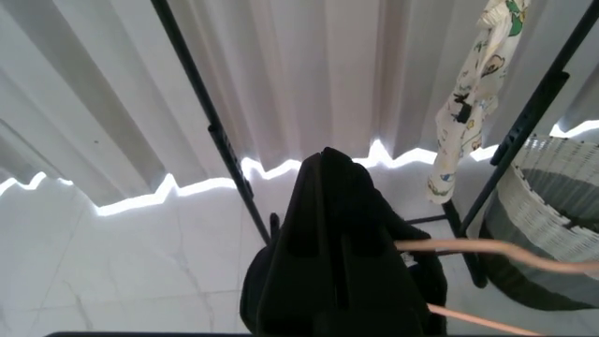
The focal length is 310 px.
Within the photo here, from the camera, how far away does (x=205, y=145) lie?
1215 mm

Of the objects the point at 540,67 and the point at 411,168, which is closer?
the point at 540,67

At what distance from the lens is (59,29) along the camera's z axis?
32.19 inches

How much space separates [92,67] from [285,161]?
78.6cm

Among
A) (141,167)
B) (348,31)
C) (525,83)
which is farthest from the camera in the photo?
(141,167)

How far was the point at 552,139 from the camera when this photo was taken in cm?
87.4

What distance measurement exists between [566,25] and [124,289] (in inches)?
69.22

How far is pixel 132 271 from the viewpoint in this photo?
1.229m

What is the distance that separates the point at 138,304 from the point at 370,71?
3.962ft

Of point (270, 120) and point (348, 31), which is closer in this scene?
point (348, 31)

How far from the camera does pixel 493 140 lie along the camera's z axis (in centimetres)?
128.5

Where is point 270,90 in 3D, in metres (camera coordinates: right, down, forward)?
(-0.096, -0.279, 1.058)

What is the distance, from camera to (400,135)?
1.249 m

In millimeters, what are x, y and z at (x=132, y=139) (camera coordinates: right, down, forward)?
(-641, -122, 1166)

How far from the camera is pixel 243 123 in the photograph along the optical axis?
3.861 feet

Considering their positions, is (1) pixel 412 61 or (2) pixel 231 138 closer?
(1) pixel 412 61

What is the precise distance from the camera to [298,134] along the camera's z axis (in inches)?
48.01

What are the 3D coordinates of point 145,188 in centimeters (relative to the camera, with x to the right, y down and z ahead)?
(-68.9, 8.1, 136.3)

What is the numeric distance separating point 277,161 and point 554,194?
1.010 metres

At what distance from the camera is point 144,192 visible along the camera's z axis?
138.6 cm

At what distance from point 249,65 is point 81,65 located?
50.0 cm

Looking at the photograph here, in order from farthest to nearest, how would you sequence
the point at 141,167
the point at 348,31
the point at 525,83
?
the point at 141,167, the point at 525,83, the point at 348,31

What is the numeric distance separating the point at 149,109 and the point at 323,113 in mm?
620
